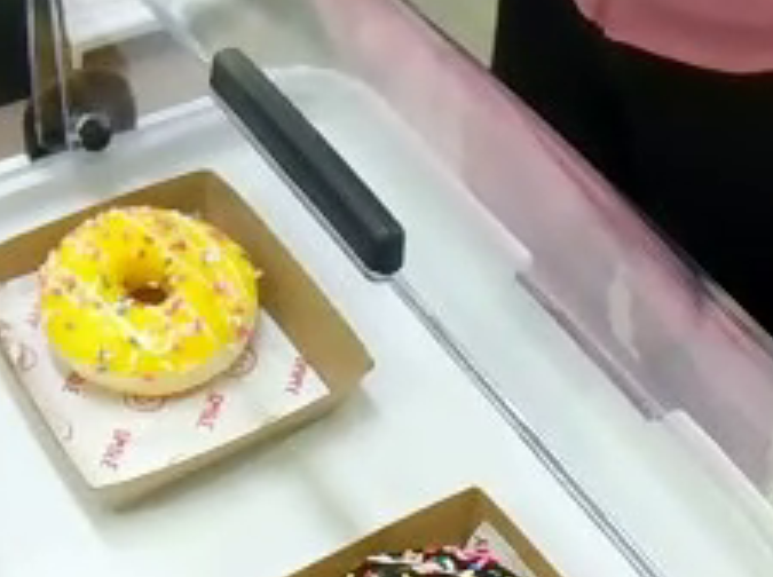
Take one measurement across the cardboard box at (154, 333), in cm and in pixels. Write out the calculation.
Actual size ~ 13.4 cm
Edges: (19, 394), (301, 268)
Apparent size = sqrt((301 - 19)**2 + (394 - 268)**2) = 309 px
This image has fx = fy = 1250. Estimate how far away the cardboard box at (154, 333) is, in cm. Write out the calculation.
Depth = focal length * actual size / apparent size = 1250 * 13.4 / 309 = 54.2 cm
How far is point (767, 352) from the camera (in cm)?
37.0
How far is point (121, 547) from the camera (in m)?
0.471
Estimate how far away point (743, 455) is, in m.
0.350
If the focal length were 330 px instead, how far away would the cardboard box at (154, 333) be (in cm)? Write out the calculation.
Depth = focal length * actual size / apparent size = 330 * 13.4 / 309 = 14.3 cm
